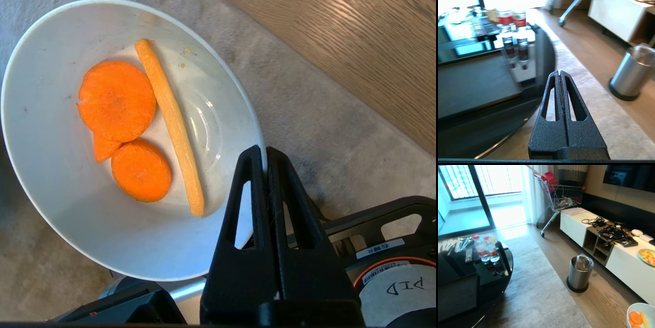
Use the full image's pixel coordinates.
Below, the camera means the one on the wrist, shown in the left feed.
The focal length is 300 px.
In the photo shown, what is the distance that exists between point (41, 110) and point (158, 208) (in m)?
0.07

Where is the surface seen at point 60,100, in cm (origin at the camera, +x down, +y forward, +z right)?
(-3.0, 14.9, -7.5)

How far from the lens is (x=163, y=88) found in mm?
142

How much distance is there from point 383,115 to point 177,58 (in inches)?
27.49

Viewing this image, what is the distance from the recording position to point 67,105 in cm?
15.2

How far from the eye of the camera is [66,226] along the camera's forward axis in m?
0.15

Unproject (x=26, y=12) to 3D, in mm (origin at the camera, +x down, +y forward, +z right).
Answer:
(-383, 791, -483)

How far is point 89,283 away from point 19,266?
0.854 ft

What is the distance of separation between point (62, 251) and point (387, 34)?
1.14 metres

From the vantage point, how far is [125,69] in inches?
5.75

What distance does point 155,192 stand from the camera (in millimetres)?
166

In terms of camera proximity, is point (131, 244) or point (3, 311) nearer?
point (131, 244)

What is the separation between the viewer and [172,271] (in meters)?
0.14

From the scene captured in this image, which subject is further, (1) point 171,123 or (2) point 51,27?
(1) point 171,123

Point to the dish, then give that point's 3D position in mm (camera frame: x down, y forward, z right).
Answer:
(57,193), at (14, 152, -78)

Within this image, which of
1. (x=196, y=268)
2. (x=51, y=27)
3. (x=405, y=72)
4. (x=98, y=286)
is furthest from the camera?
(x=98, y=286)

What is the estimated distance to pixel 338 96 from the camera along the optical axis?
0.70 meters

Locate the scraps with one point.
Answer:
[120, 103]

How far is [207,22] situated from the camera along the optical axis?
70.6cm
